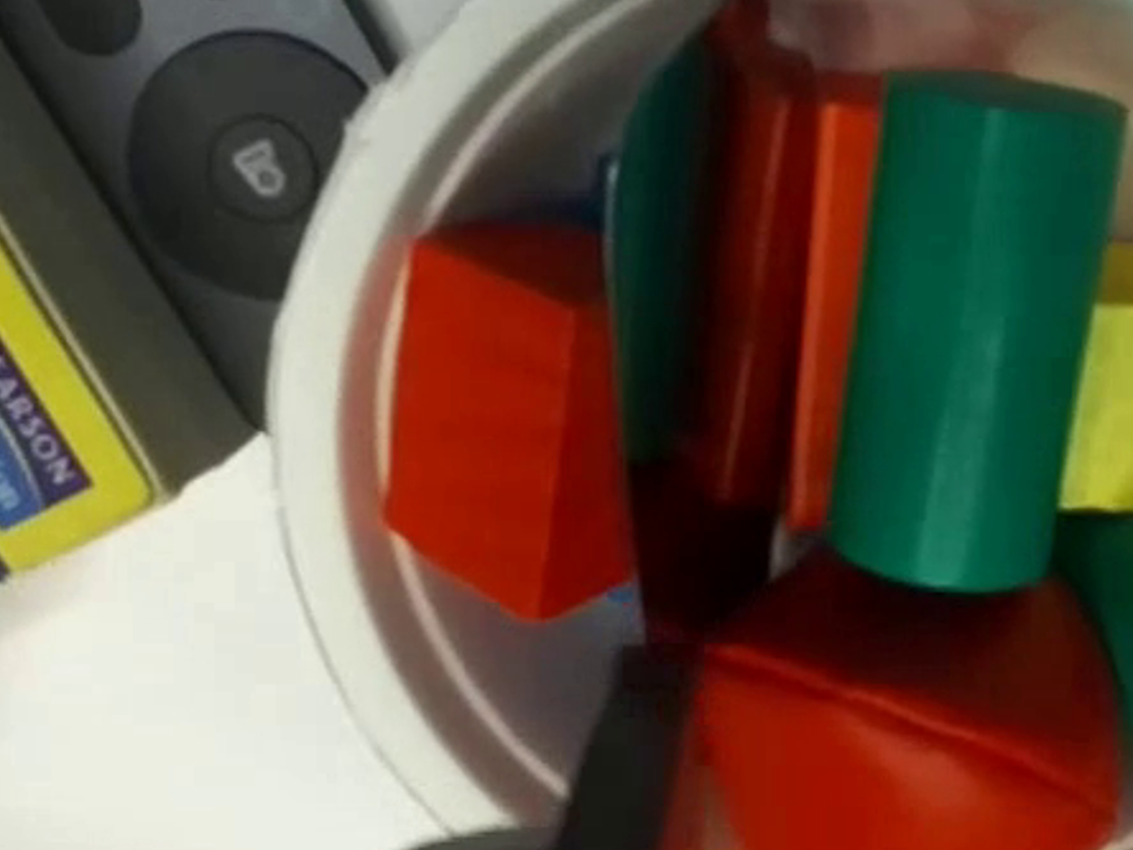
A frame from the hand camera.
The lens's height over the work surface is 27.9 cm.
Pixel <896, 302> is 5.7 cm above the work surface.
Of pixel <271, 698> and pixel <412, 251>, pixel <271, 698> is lower.
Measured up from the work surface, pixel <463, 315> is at 6.0 cm.
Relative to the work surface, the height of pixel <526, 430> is 6.8 cm.
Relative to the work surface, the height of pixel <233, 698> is 0.0 cm.
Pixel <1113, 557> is 4.5 cm above the work surface.
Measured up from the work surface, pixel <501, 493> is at 6.6 cm.
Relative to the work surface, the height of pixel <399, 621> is 5.0 cm.
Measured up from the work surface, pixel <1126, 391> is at 4.0 cm.
